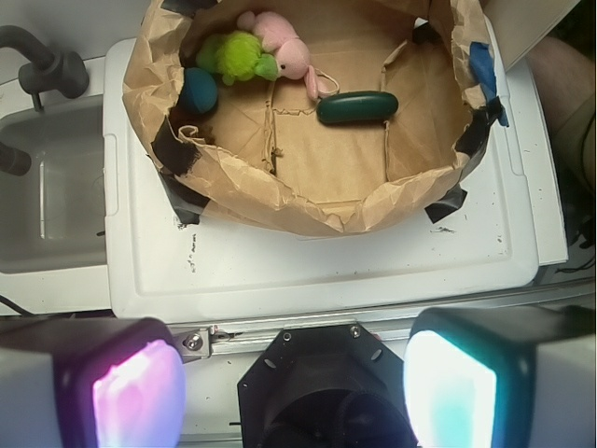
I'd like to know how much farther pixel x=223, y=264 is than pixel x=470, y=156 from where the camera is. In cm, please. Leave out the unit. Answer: 10.2
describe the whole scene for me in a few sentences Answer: a brown paper bag with its top open sits on a white plastic surface, with a few soft toys and a dark green oblong object inside. there's a grey sink with dark fittings off to the left, and part of a person's leg or arm seems to show at the right edge. two glowing gripper fingers, one pinkish purple and one cyan, poke in at the bottom.
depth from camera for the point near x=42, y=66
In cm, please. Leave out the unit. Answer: 27.7
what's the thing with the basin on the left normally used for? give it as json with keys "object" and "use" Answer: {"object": "sink", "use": "washing hands or dishes"}
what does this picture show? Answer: a view from above of an open paper bag holding some small colourful items, set on a white plastic lid or tray next to a sink, with a gripper in the foreground.
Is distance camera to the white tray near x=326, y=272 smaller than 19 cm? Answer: no
